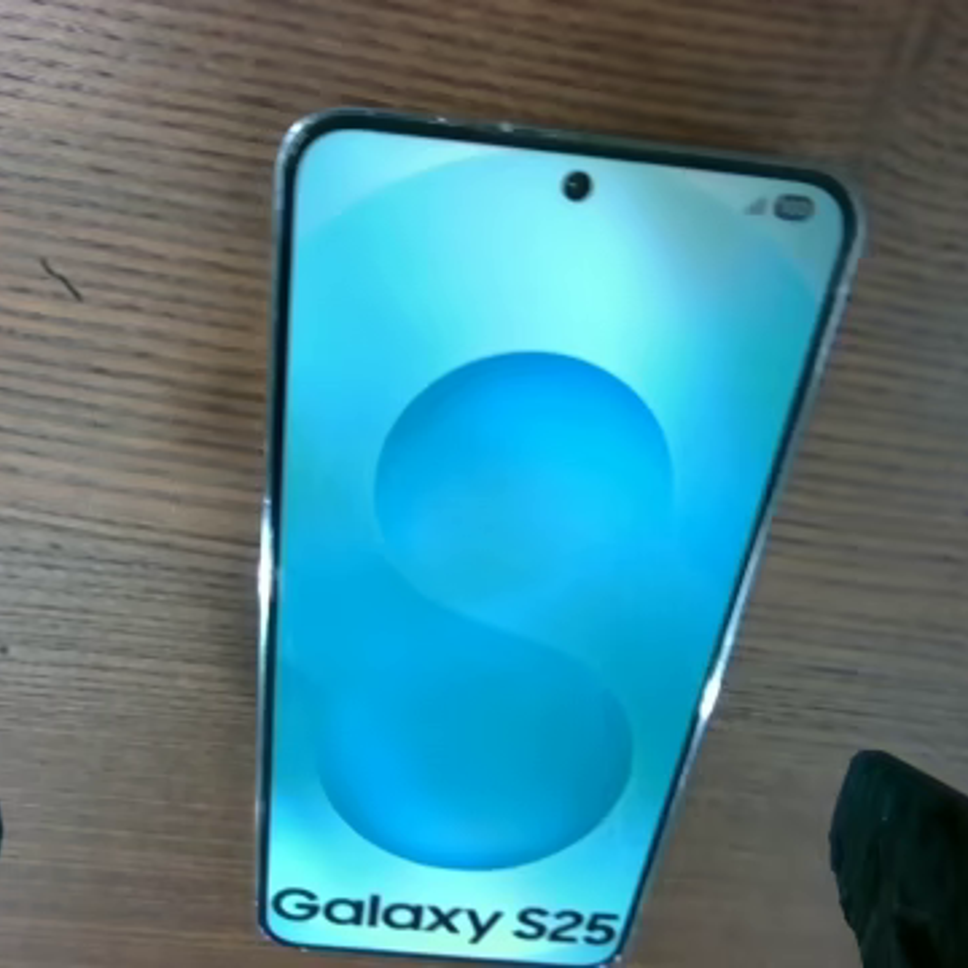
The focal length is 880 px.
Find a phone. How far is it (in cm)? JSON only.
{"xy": [563, 294], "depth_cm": 10.6}
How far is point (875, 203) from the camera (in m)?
0.113
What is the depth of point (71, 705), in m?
0.147
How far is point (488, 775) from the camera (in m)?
0.140
